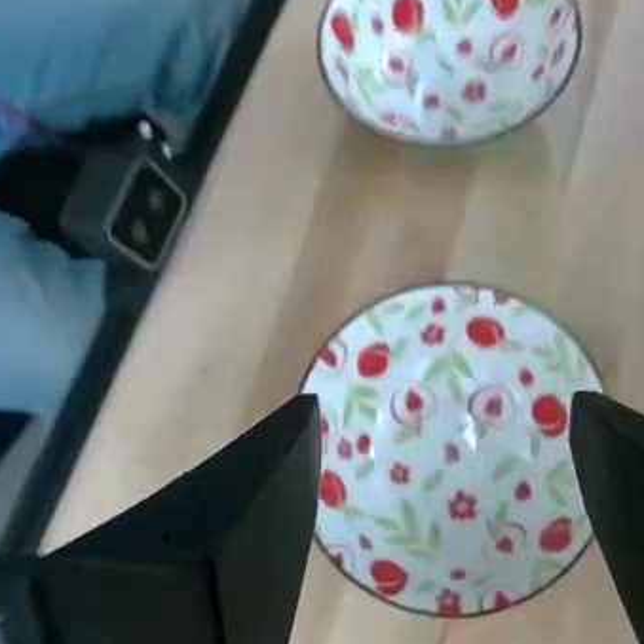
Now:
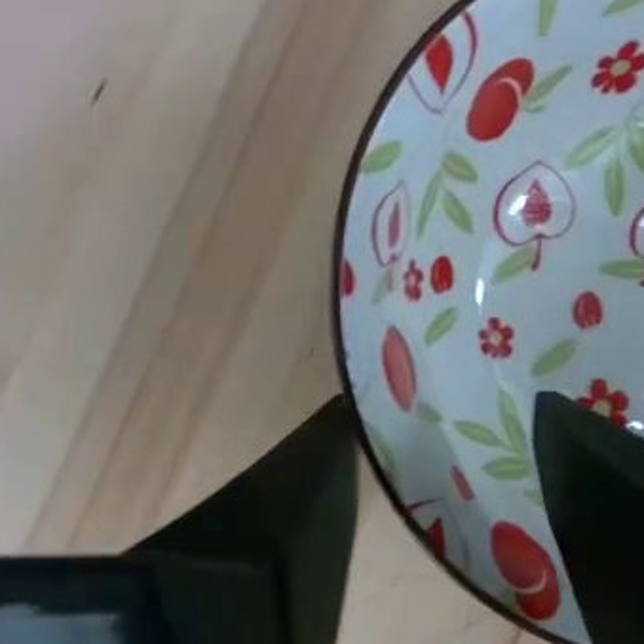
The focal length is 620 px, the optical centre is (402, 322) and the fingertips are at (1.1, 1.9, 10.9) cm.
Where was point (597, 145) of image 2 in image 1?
[438, 367]
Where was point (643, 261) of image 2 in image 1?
[478, 423]
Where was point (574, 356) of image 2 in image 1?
[445, 479]
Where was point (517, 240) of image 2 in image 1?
[406, 420]
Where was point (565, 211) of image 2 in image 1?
[430, 402]
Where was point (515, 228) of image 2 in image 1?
[404, 415]
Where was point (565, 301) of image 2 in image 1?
[438, 450]
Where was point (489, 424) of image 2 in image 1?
[394, 518]
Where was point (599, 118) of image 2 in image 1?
[435, 355]
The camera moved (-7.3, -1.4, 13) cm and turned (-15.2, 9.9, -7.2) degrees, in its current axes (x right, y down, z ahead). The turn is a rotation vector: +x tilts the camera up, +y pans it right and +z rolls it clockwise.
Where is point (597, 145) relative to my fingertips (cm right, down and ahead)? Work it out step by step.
Match in image 1: (438, 367)
Lens distortion: small
Corrected for the turn = (438, 367) rotated by (15.2, -9.9, 7.2) degrees = (334, 198)
Disparity in x = 334 - 597 = -263 px
Pixels from centre = 334 - 402 = -68 px
Depth = (focal length * move right - pixels from centre * move ahead) / disparity = (620 * (-7.3) - (-68) * 13) / (-263) = (-4526 - (-884)) / (-263) = -3642 / (-263) = 13.8 cm
Right of the camera = (x - centre x) * depth / focal length = (597 - 402) * 13.8 / 620 = 4.3 cm
Down from the camera = (y - centre y) * depth / focal length = (145 - 322) * 13.8 / 620 = -3.9 cm
From the fingertips = (right, down, depth) - fingertips = (4.3, -3.9, 13.8) - (1.1, 1.9, 10.9) = (3.2, -5.8, 2.9) cm
Between the fingers? no
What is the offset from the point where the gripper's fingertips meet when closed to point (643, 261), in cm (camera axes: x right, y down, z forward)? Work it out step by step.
Match in image 1: (478, 423)
Lens distortion: small
Corrected for the turn = (478, 423) rotated by (15.2, -9.9, 7.2) degrees = (367, 259)
Disparity in x = 367 - 643 = -276 px
Pixels from centre = 367 - 402 = -35 px
Depth = (focal length * move right - pixels from centre * move ahead) / disparity = (620 * (-7.3) - (-35) * 13) / (-276) = (-4526 - (-455)) / (-276) = -4071 / (-276) = 14.8 cm
Right of the camera = (x - centre x) * depth / focal length = (643 - 402) * 14.8 / 620 = 5.8 cm
Down from the camera = (y - centre y) * depth / focal length = (261 - 322) * 14.8 / 620 = -1.5 cm
From the fingertips = (right, down, depth) - fingertips = (5.8, -1.5, 14.8) - (1.1, 1.9, 10.9) = (4.7, -3.4, 3.9) cm
Between the fingers? no
